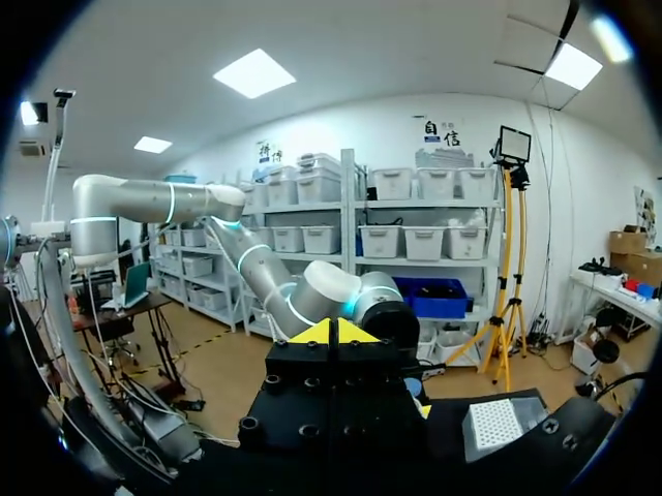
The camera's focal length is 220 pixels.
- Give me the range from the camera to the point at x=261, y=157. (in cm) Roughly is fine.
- 257 cm
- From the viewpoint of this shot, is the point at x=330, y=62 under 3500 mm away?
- yes
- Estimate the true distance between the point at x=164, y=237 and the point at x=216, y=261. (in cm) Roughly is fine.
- 117 cm
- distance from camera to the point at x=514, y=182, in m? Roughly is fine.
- 1.24 m
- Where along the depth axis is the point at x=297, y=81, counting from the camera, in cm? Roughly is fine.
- 170 cm
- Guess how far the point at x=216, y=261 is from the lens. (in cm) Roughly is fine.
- 292 cm
